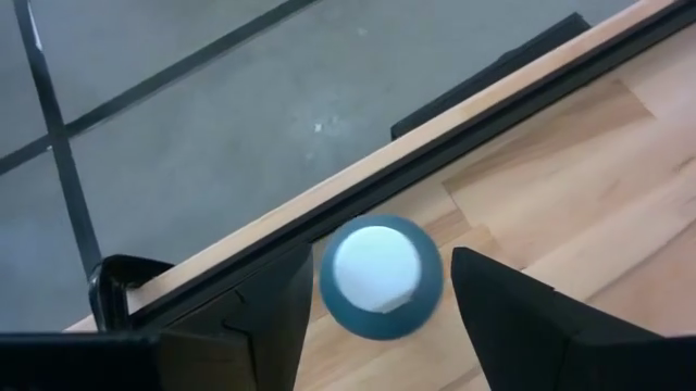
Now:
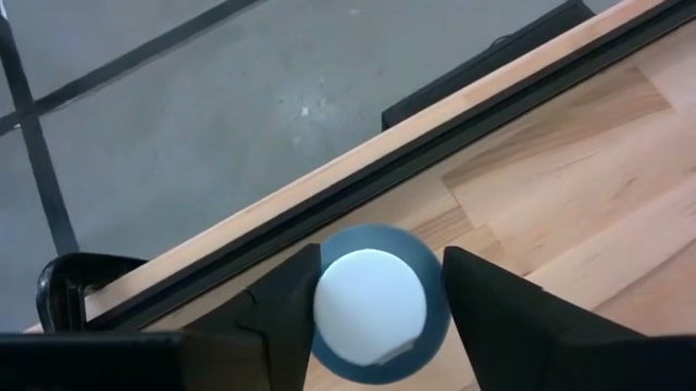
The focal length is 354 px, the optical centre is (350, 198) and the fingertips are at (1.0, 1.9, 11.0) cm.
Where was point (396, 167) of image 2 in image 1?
[398, 176]
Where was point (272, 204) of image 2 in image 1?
[283, 214]
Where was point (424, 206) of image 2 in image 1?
[426, 210]
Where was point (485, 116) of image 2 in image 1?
[479, 128]
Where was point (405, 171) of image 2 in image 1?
[405, 179]
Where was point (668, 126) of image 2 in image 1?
[650, 132]
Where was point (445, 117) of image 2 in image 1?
[442, 130]
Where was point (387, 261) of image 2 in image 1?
[390, 236]
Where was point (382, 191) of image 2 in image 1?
[386, 198]
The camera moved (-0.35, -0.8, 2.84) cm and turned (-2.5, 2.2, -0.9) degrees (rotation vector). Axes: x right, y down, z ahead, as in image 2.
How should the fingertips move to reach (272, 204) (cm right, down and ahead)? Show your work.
In image 1: (283, 214)
Lens distortion: small, but the shift is too small to rely on once the turn is undone
Depth ≈ 25.0 cm
Right of the camera = (x − centre x) × depth ÷ focal length = (272 − 350) × 25.0 ÷ 354 = -5.5 cm
Down from the camera = (y − centre y) × depth ÷ focal length = (204 − 198) × 25.0 ÷ 354 = 0.4 cm
From the fingertips = (right, down, depth) − fingertips = (-5.5, 0.4, 25.0) − (1.0, 1.9, 11.0) = (-6.5, -1.5, 14.0) cm
Is that point where the fingertips would close? no
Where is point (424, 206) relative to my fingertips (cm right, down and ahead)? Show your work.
In image 1: (426, 210)
Lens distortion: small
Without the rotation = (426, 210) rotated by (2.5, -2.2, 0.9) degrees = (412, 196)
Shift in x = 412 − 424 = -12 px
Pixels from centre = 412 − 350 = 62 px
Depth = (focal length × move right − pixels from centre × move ahead) ÷ shift = (354 × (-0.35) − 62 × 2.84) ÷ (-12) = (-123.9 − 176.08) ÷ (-12) = -299.98 ÷ (-12) = 25.0 cm
Right of the camera = (x − centre x) × depth ÷ focal length = (424 − 350) × 25.0 ÷ 354 = 5.2 cm
Down from the camera = (y − centre y) × depth ÷ focal length = (206 − 198) × 25.0 ÷ 354 = 0.6 cm
From the fingertips = (right, down, depth) − fingertips = (5.2, 0.6, 25.0) − (1.0, 1.9, 11.0) = (4.2, -1.3, 14.0) cm
Is that point where the fingertips would close? no
